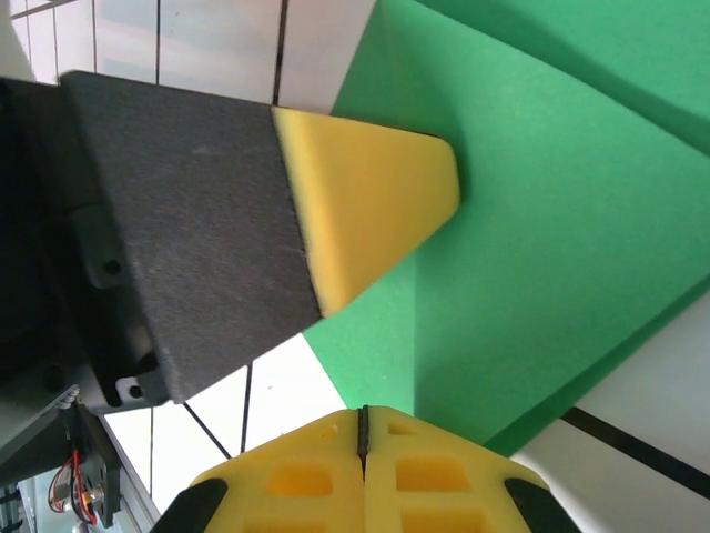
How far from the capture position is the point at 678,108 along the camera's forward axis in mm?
68

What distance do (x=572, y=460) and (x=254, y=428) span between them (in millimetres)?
125

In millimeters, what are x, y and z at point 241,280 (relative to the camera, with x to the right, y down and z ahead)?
(-19, 2, 74)

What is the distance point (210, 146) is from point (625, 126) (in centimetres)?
6.8

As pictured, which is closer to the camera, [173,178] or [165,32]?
[173,178]

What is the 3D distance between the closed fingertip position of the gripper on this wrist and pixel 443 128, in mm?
69

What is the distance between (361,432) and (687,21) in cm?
8.4

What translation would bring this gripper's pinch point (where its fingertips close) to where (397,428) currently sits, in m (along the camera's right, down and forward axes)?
(0.006, -0.006, -0.012)

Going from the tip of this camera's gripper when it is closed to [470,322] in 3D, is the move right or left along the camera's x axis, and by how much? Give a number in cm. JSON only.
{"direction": "right", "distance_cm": 2.4}

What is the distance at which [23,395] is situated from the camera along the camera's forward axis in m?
0.080

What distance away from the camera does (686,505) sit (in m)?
0.074

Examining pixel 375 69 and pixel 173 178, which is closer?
pixel 173 178

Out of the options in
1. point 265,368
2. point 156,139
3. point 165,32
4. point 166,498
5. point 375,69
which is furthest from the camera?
point 166,498

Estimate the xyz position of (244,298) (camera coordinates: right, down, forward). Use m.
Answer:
(-0.019, 0.005, 0.074)

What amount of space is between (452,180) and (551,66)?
0.027 metres

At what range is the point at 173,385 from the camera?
79mm

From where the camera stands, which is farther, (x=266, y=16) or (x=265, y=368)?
(x=265, y=368)

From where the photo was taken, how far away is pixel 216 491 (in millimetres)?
61

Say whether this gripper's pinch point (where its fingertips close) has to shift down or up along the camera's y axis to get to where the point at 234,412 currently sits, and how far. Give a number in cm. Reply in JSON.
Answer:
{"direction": "down", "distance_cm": 2.6}

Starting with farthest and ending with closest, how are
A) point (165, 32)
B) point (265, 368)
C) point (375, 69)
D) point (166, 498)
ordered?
point (166, 498) → point (165, 32) → point (265, 368) → point (375, 69)

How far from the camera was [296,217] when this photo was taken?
0.071 metres

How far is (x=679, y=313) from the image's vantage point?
0.234 ft

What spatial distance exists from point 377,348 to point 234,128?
0.240ft

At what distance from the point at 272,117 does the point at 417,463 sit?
2.33 inches

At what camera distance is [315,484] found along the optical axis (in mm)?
72

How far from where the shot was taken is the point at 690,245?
6.9 cm

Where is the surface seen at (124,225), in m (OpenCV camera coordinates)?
(-0.037, -0.007, 0.071)
